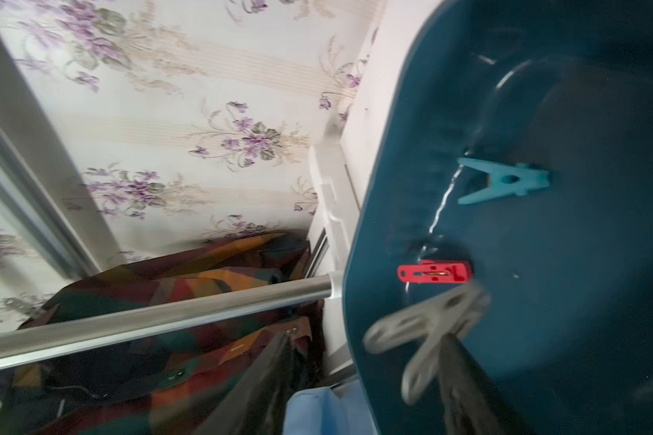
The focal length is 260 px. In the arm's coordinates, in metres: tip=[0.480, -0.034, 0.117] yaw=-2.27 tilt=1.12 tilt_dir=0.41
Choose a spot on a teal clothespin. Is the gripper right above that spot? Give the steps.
Teal clothespin: at (505, 180)
Going straight down, the gripper lands at: (538, 292)
Offset right in the image ≈ -0.013 m
Offset up in the image ≈ 0.058 m
Image right, in the arm's axes = (cos(yaw), sin(yaw)) = (cos(-2.27), sin(-2.27)) = (-0.644, -0.765)
Image up, in the arm's axes = (-sin(yaw), cos(yaw)) = (0.765, -0.644)
Move = offset right × image right + offset up × image up = -0.013 × (-0.644, -0.765) + 0.058 × (0.765, -0.644) = (0.053, -0.027) m
Goal = tip + move = (0.480, -0.034) + (0.053, -0.027) = (0.533, -0.061) m
Distance to move = √(0.053² + (-0.027)²) = 0.059 m
Lined up (within 0.02 m)? 0.059 ≥ 0.02, so no
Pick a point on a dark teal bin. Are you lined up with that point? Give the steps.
Dark teal bin: at (390, 169)
Going straight down, the gripper lands at: (538, 292)
Offset right in the image ≈ -0.077 m
Offset up in the image ≈ 0.066 m
Image right, in the arm's axes = (cos(yaw), sin(yaw)) = (cos(-2.27), sin(-2.27)) = (-0.644, -0.765)
Image up, in the arm's axes = (-sin(yaw), cos(yaw)) = (0.765, -0.644)
Move = offset right × image right + offset up × image up = -0.077 × (-0.644, -0.765) + 0.066 × (0.765, -0.644) = (0.100, 0.016) m
Goal = tip + move = (0.480, -0.034) + (0.100, 0.016) = (0.580, -0.018) m
Distance to move = √(0.100² + 0.016²) = 0.101 m
Lined up (within 0.02 m)? 0.101 ≥ 0.02, so no
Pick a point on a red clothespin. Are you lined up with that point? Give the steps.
Red clothespin: at (433, 271)
Going straight down, the gripper lands at: (538, 292)
Offset right in the image ≈ -0.066 m
Offset up in the image ≈ -0.004 m
Image right, in the arm's axes = (cos(yaw), sin(yaw)) = (cos(-2.27), sin(-2.27)) = (-0.644, -0.765)
Image up, in the arm's axes = (-sin(yaw), cos(yaw)) = (0.765, -0.644)
Move = offset right × image right + offset up × image up = -0.066 × (-0.644, -0.765) + (-0.004) × (0.765, -0.644) = (0.039, 0.053) m
Goal = tip + move = (0.480, -0.034) + (0.039, 0.053) = (0.519, 0.019) m
Distance to move = √(0.039² + 0.053²) = 0.066 m
Lined up (within 0.02 m)? 0.066 ≥ 0.02, so no
